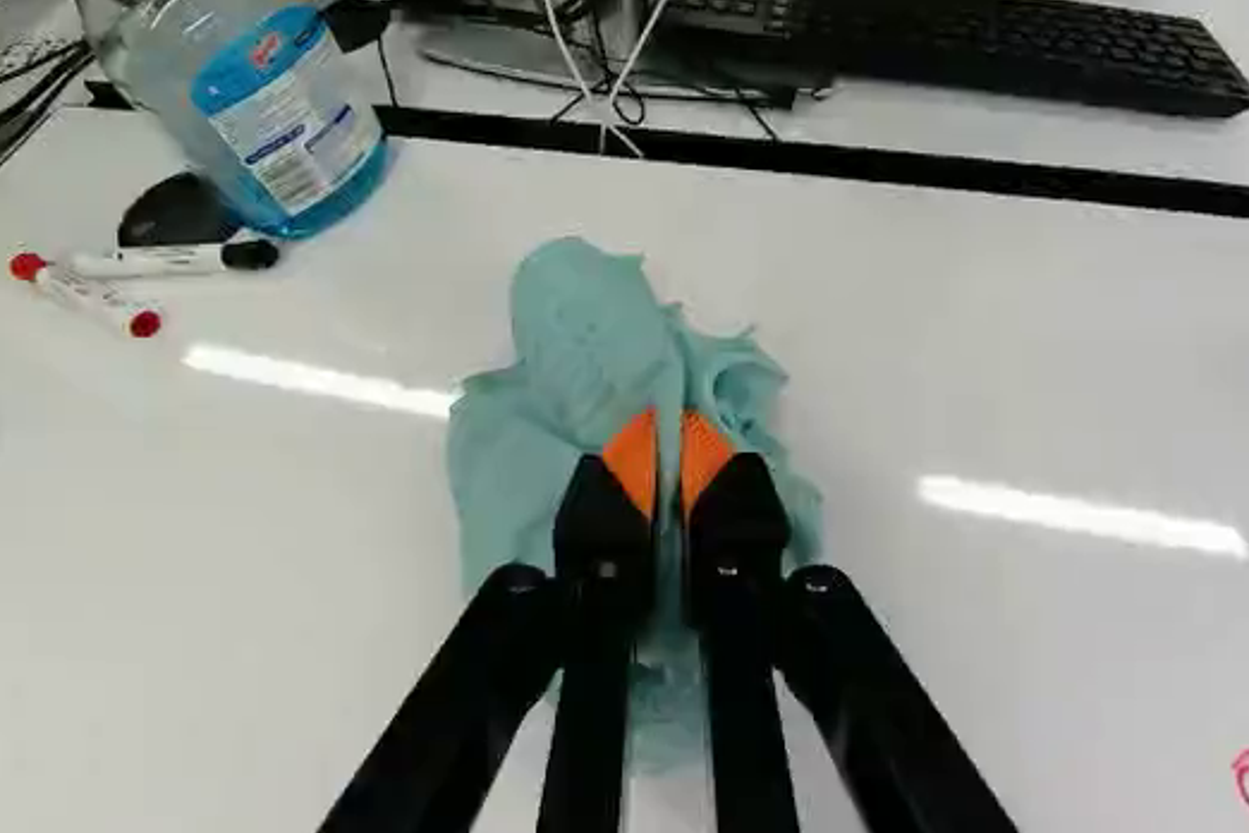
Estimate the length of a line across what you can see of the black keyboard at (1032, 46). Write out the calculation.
True size ≈ 41.9 cm
Edge pixels: (668, 7), (1237, 69)
Size in the image = √((1237 - 668)² + (69 - 7)²) = 572 px
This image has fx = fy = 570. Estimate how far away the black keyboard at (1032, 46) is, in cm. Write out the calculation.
Depth = focal length · true size / size in the image = 570 · 41.9 / 572 = 41.8 cm
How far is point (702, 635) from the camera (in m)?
0.12
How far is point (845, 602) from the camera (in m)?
0.12
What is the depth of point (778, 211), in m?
0.38
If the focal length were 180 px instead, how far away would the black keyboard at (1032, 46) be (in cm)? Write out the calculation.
Depth = focal length · true size / size in the image = 180 · 41.9 / 572 = 13.2 cm
